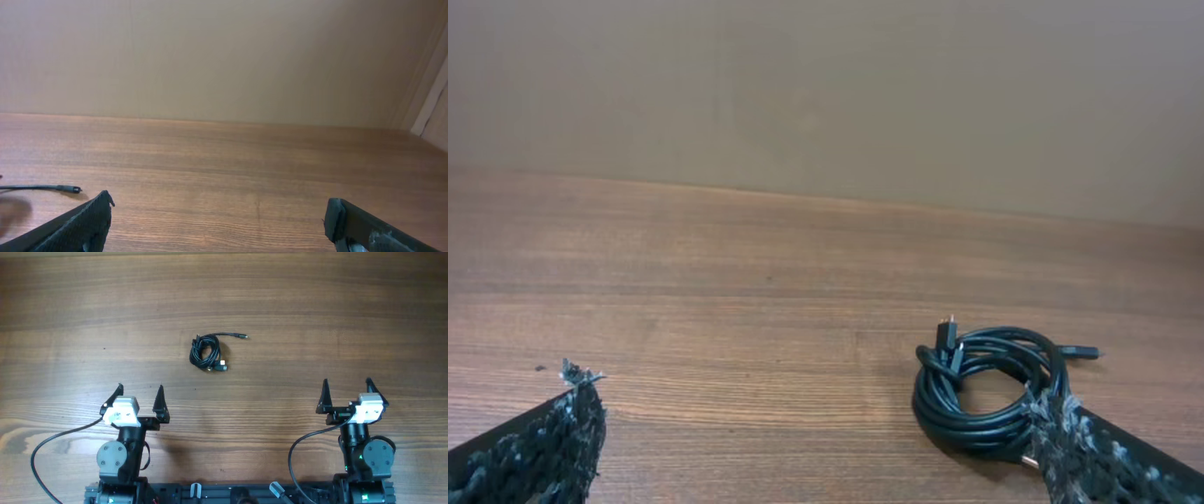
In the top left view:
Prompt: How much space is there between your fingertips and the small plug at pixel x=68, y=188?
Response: around 0.362 m

